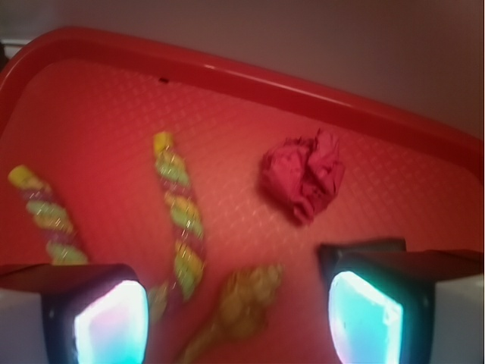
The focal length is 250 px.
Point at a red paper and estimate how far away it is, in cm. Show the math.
Location: (305, 175)
Edges: (276, 202), (335, 137)
Size in the image = sqrt((335 - 276)^2 + (202 - 137)^2) = 88 px
Actual size: about 5.1 cm
Distance from the camera = focal length * actual size / size in the image = 250 * 5.1 / 88 = 14.5 cm
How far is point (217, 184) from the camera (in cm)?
17.1
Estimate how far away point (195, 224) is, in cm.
15.1
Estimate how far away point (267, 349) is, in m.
0.149
